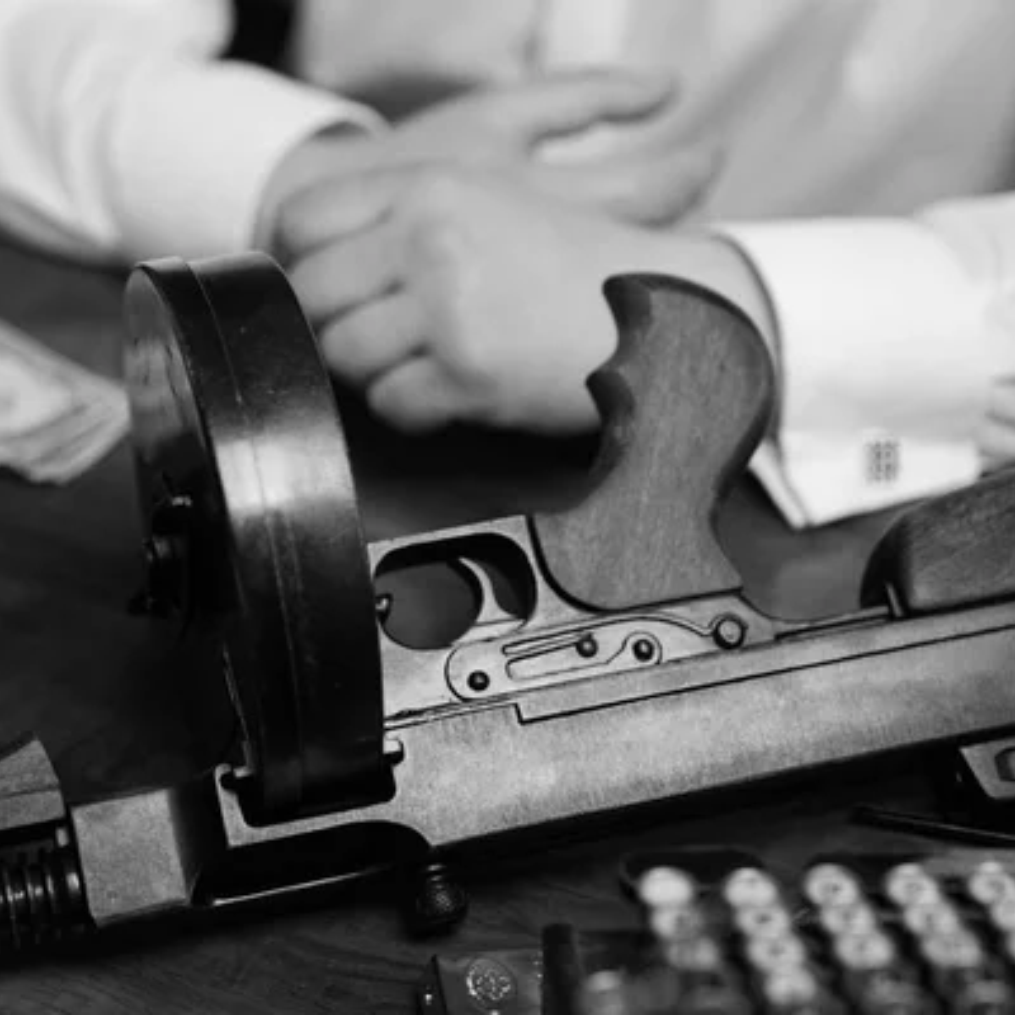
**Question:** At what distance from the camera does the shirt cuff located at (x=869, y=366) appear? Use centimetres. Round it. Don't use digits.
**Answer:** Eighty-six centimetres

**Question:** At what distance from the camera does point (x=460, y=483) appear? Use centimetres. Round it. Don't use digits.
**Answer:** Eighty-seven centimetres

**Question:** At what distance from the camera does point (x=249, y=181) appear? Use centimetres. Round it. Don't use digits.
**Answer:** Ninety-six centimetres

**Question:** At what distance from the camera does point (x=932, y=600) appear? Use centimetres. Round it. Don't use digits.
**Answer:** Seventy-three centimetres

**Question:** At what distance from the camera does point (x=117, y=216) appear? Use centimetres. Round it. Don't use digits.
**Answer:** Ninety-nine centimetres

